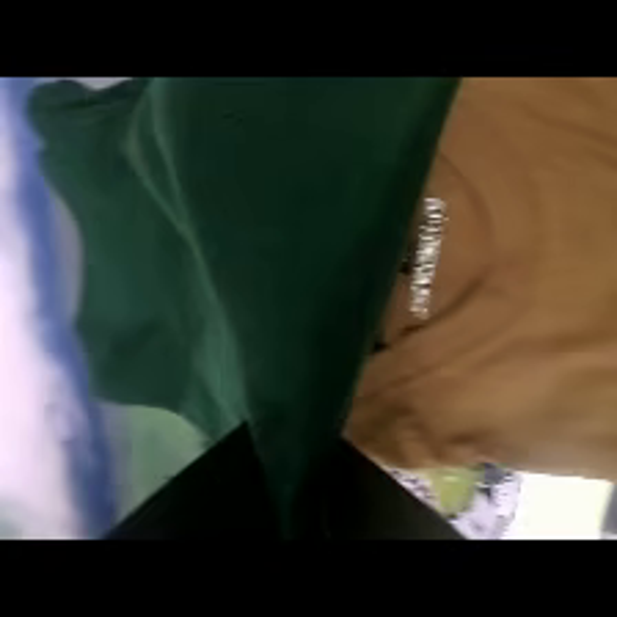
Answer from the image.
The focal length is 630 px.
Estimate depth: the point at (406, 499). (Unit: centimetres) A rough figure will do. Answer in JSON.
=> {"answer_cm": 14}
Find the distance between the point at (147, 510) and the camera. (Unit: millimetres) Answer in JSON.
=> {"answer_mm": 131}
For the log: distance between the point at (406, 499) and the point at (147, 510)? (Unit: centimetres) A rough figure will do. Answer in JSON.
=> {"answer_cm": 5}
